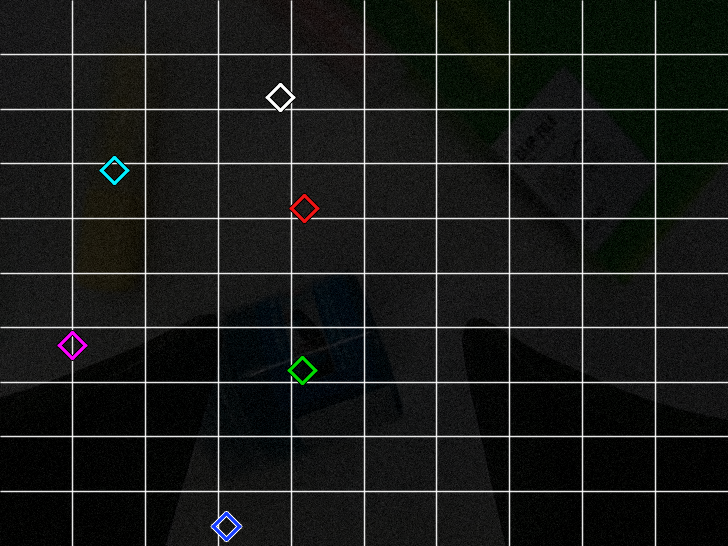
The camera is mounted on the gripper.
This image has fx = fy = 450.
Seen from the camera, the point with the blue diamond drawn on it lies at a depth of 21.8cm.
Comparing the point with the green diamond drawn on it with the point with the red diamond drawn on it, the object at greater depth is the point with the red diamond drawn on it.
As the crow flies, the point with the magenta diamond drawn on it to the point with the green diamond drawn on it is 12.3cm.
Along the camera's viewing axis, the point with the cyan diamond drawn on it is 18.4cm out.
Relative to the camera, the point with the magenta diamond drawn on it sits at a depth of 20.3cm.
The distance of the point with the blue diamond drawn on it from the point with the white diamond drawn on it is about 20.7cm.
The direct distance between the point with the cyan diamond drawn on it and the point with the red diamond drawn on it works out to 8.1cm.
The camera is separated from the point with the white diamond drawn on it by 20.3cm.
